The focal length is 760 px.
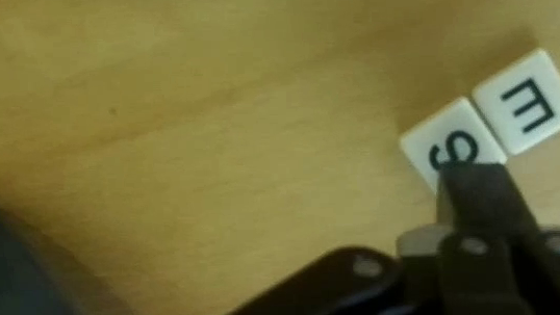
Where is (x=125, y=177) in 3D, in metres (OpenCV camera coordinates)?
(-0.037, 0.005, 0.189)

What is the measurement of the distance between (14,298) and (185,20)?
2.98 inches

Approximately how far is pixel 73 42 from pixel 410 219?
89mm

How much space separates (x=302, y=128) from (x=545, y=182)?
60 mm

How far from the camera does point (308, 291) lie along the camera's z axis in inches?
4.52

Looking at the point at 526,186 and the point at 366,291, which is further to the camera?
the point at 526,186

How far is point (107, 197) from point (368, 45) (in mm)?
74

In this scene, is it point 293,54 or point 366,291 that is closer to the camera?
point 366,291

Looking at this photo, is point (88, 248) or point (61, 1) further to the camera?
point (88, 248)

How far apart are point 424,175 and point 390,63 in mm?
27

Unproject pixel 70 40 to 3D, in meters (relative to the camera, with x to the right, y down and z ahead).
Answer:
(-0.047, -0.027, 0.175)

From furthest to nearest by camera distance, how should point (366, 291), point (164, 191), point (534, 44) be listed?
point (164, 191), point (534, 44), point (366, 291)

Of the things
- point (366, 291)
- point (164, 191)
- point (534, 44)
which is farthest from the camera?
point (164, 191)

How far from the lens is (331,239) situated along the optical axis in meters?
0.191

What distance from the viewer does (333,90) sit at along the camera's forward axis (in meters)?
0.174

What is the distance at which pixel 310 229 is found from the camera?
0.625 ft

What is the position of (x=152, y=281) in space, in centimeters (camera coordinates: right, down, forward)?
(-3.2, 3.2, 20.1)

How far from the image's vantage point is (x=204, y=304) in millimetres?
203

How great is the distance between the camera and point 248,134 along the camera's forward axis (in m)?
0.181

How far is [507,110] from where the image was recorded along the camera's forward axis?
168 millimetres

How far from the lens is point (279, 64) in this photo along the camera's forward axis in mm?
173

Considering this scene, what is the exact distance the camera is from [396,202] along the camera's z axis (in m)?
0.185

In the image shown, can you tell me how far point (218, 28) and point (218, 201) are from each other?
0.143ft
